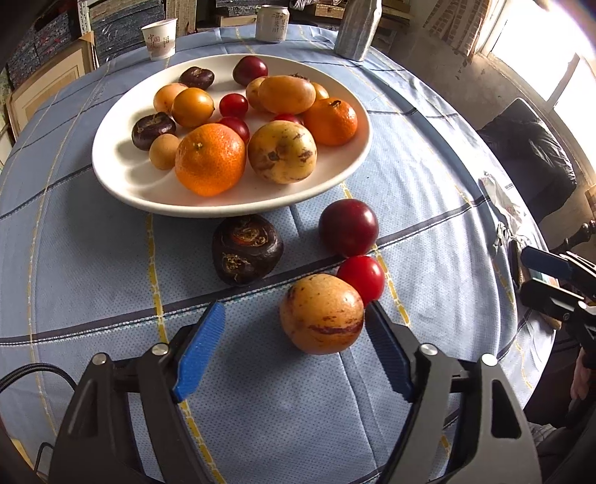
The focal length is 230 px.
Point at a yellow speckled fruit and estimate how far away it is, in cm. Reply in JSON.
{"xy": [321, 313], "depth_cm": 10.1}
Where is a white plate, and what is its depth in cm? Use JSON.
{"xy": [123, 175], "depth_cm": 13.5}
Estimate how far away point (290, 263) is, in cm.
15.0
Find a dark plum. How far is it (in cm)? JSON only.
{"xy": [348, 227], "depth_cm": 13.4}
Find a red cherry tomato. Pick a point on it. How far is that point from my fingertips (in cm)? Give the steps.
Where the fingertips would meet: at (294, 305), depth ≈ 13.1 cm
Red cherry tomato: at (363, 277), depth ≈ 12.6 cm
Forward = object depth - fingertip depth = 12.6 - 13.1 = -0.5 cm
Right of the fingertips ≈ 3.9 cm
Down from the fingertips ≈ -1.6 cm
Straight-line distance = √(forward² + right² + down²) = √((-0.5)² + 3.9² + (-1.6)²) = 4.2 cm
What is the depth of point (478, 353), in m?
0.137
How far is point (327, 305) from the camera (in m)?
0.103
